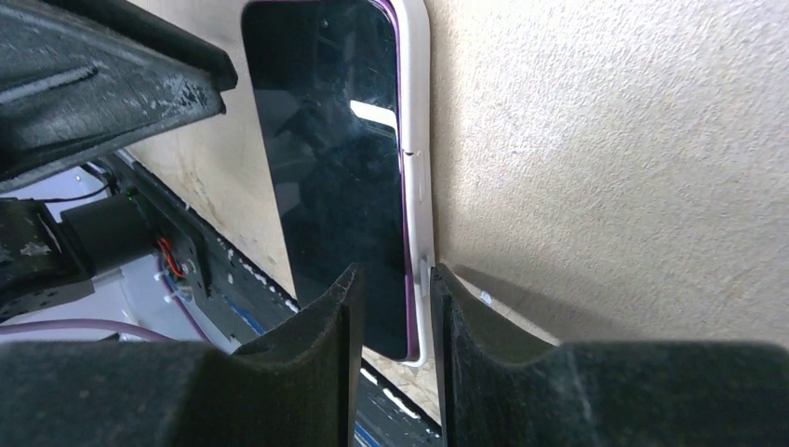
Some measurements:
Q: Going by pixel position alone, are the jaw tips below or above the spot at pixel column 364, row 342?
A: above
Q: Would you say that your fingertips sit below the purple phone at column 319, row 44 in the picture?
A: yes
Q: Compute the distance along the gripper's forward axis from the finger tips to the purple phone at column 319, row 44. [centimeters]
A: 4.7 centimeters
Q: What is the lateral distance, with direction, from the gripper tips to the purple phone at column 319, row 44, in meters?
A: left: 0.025 meters
